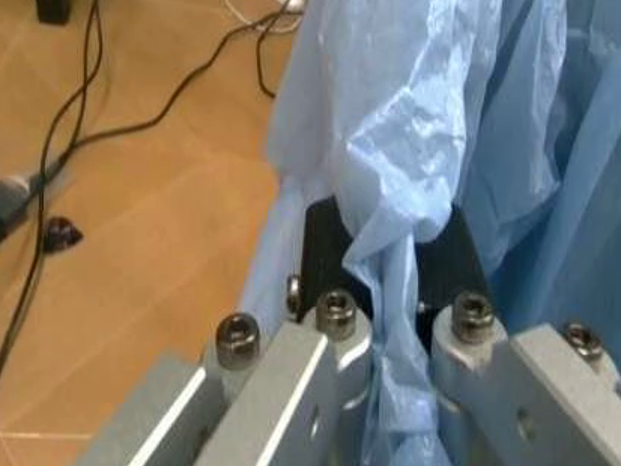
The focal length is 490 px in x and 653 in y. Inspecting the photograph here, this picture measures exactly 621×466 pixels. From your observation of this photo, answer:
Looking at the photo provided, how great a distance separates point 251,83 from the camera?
40.32 inches

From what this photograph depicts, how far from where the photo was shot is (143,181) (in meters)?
0.829

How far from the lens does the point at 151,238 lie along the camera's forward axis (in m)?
0.768

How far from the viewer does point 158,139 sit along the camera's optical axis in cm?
88.7

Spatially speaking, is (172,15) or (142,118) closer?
(142,118)

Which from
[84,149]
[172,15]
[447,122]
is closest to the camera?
[447,122]

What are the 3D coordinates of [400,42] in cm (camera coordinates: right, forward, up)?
(2.1, 10.8, 3.2)

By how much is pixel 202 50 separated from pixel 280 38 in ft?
0.620

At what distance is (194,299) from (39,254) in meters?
0.223

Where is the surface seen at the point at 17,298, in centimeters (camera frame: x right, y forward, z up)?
(-39.1, 67.9, -6.5)

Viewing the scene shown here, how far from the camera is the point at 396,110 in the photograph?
0.106 metres

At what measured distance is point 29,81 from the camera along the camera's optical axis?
2.984 ft

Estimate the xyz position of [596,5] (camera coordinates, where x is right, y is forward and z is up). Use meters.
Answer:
(0.090, 0.144, 0.053)

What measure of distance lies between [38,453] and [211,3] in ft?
2.748

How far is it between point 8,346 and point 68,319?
0.070 metres

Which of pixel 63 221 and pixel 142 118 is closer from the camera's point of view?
pixel 63 221

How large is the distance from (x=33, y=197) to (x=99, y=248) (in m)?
0.120

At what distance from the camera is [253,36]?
112.0 centimetres

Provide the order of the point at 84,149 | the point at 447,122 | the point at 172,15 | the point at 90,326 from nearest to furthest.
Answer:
the point at 447,122 → the point at 90,326 → the point at 84,149 → the point at 172,15

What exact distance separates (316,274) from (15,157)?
85.6cm

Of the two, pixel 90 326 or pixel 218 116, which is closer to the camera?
pixel 90 326

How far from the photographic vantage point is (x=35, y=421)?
60.3 cm

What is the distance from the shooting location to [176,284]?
2.403 ft
